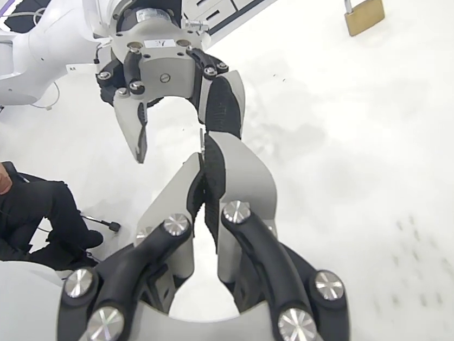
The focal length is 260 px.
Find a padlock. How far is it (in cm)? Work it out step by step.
Location: (368, 13)
Endpoints: (346, 10), (382, 1)
Apparent size = sqrt((382 - 346)^2 + (10 - 1)^2) = 37 px
Actual size: about 4.2 cm
Distance from the camera = focal length * actual size / apparent size = 260 * 4.2 / 37 = 29.5 cm
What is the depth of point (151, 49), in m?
0.198
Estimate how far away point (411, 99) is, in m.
0.249
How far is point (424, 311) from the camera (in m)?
0.164
